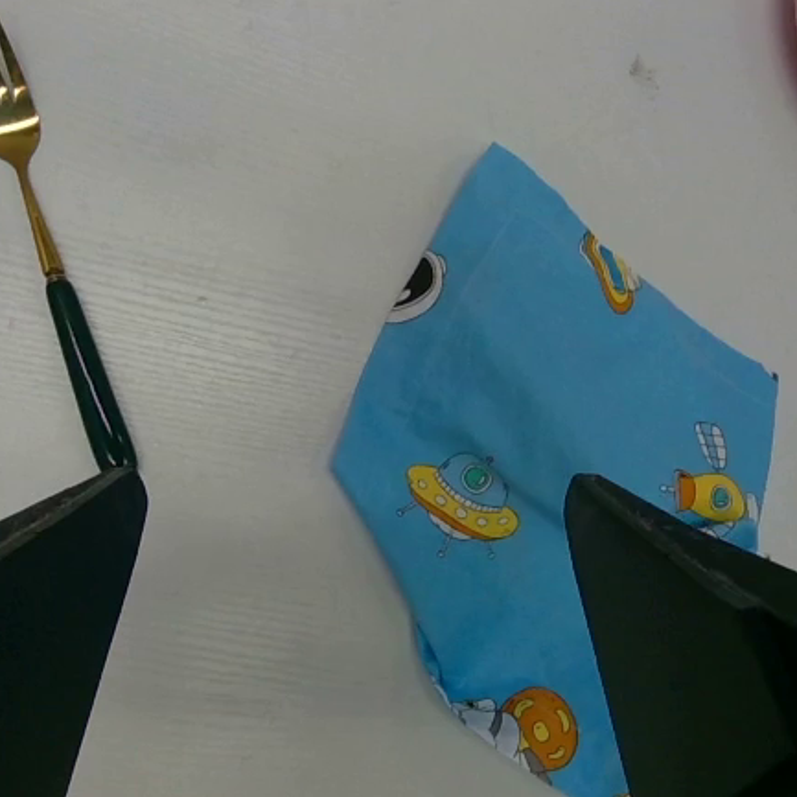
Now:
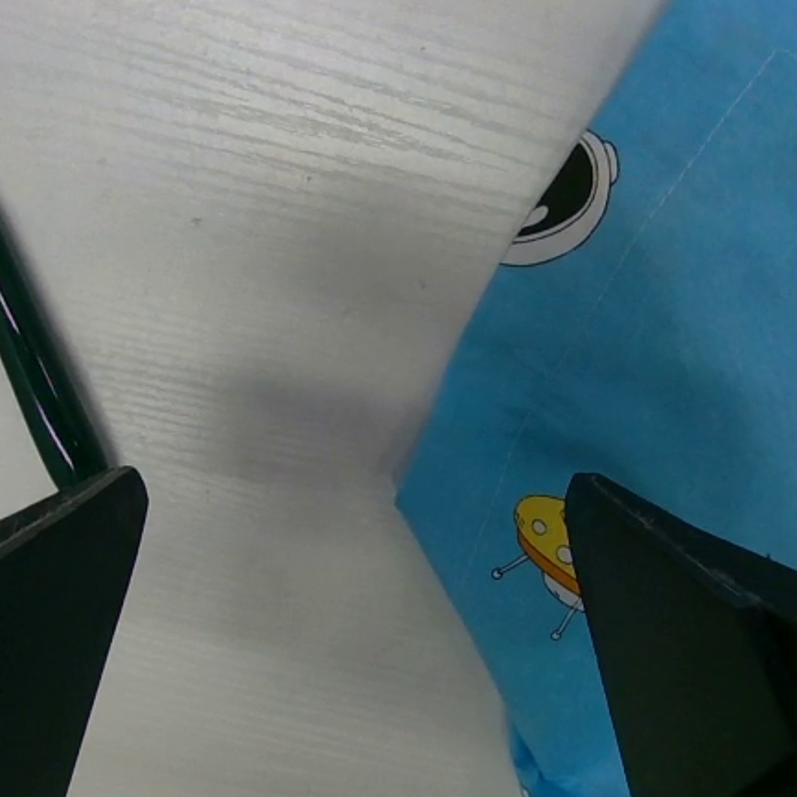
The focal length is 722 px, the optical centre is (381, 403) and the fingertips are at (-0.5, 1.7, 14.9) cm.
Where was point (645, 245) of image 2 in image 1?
[465, 305]
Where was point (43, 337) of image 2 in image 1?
[99, 373]
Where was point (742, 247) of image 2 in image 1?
[515, 304]
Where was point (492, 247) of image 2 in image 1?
[378, 315]
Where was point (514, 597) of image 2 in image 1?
[412, 528]
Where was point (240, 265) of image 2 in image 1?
[226, 327]
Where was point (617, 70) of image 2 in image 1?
[438, 220]
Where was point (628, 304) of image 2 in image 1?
[460, 341]
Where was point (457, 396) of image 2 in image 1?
[365, 403]
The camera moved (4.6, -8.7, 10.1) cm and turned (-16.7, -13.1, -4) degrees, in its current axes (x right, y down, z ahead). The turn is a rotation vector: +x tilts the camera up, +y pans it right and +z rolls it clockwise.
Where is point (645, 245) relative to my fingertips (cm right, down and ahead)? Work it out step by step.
Match in image 1: (465, 305)
Lens distortion: small
Without the rotation = (465, 305) rotated by (16.7, 13.1, 4) degrees = (673, 75)
Disparity in y = 75 - 245 = -170 px
Pixels from centre = 75 - 403 = -328 px
Depth = (focal length · move down - pixels from centre · move ahead) / disparity = (722 · (-8.7) - (-328) · 10.1) / (-170) = (-6281.4 - (-3312.8)) / (-170) = -2968.6 / (-170) = 17.5 cm
Right of the camera = (x - centre x) · depth / focal length = (645 - 381) · 17.5 / 722 = 6.4 cm
Down from the camera = (y - centre y) · depth / focal length = (245 - 403) · 17.5 / 722 = -3.8 cm
Offset = (right, down, depth) - fingertips = (6.4, -3.8, 17.5) - (-0.5, 1.7, 14.9) = (6.9, -5.5, 2.6) cm
Is that point where the fingertips would close? no
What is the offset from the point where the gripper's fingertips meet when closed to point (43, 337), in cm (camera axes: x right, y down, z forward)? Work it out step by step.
Match in image 1: (99, 373)
Lens distortion: small
Without the rotation = (99, 373) rotated by (16.7, 13.1, 4) degrees = (277, 147)
Disparity in x = 277 - 43 = 234 px
Pixels from centre = 277 - 381 = -104 px
Depth = (focal length · move right - pixels from centre · move ahead) / disparity = (722 · 4.6 - (-104) · 10.1) / 234 = (3321.2 - (-1050.4)) / 234 = 4371.6 / 234 = 18.7 cm
Right of the camera = (x - centre x) · depth / focal length = (43 - 381) · 18.7 / 722 = -8.8 cm
Down from the camera = (y - centre y) · depth / focal length = (337 - 403) · 18.7 / 722 = -1.7 cm
Offset = (right, down, depth) - fingertips = (-8.8, -1.7, 18.7) - (-0.5, 1.7, 14.9) = (-8.3, -3.4, 3.8) cm
Is that point where the fingertips would close? no
